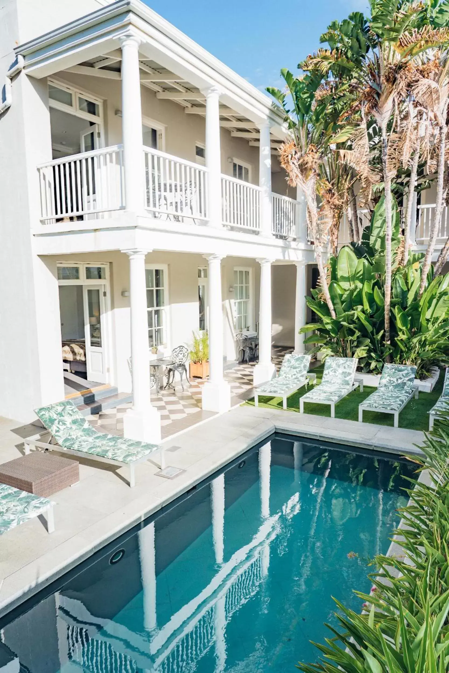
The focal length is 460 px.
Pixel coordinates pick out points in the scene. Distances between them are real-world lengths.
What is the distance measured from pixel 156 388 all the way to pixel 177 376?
1786 millimetres

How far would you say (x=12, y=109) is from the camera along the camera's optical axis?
887cm

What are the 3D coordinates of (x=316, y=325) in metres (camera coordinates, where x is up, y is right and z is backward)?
(0.33, 2.63, -13.08)

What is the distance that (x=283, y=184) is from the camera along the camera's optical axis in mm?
18188

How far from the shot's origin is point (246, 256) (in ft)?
38.1

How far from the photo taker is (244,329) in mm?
17125

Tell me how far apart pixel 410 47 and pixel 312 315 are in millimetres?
10990

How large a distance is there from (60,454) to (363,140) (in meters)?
9.91

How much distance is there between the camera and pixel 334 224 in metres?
13.7

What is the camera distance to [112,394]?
11.2 meters

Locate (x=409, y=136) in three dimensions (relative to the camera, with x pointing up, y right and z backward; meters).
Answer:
(4.70, 4.34, -10.69)

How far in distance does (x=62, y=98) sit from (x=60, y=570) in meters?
9.47

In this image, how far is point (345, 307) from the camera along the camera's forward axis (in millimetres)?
12508

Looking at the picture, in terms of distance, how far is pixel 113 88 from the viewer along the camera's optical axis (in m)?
10.5

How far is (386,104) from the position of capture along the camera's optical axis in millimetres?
10164

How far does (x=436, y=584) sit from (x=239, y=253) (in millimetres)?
8371

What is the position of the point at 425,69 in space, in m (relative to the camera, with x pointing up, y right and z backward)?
(5.89, 4.42, -10.03)

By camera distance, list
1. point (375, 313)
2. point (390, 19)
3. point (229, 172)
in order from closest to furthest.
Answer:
point (390, 19), point (375, 313), point (229, 172)

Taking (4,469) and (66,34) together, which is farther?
(66,34)

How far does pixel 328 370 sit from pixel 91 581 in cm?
756

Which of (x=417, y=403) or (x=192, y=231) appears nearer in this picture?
(x=192, y=231)

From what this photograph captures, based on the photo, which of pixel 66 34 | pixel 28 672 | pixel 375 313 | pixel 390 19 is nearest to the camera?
pixel 28 672

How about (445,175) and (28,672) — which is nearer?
(28,672)
